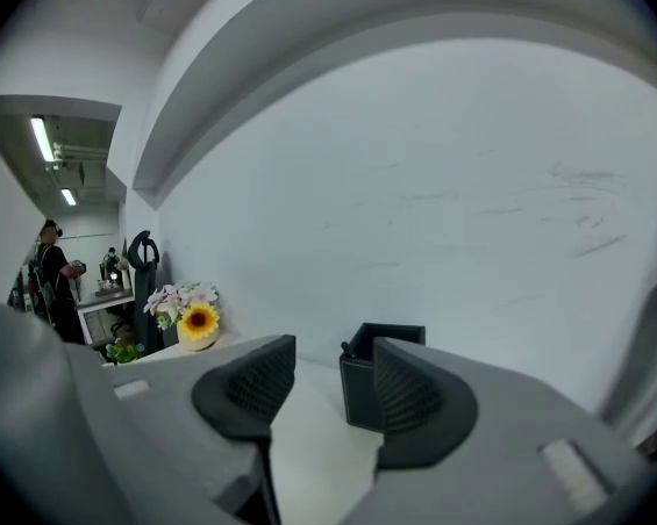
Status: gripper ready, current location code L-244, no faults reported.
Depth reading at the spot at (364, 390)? 163mm
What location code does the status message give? L-244
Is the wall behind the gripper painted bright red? No, it's white.
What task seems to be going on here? The gripper seems to be reaching for or letting go of a small black container on a white surface.
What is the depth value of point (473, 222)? 181mm
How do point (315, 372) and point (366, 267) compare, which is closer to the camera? point (366, 267)
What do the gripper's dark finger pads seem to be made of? They look like black rubber or a similar soft plastic with a textured surface.
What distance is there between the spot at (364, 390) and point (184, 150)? 939mm
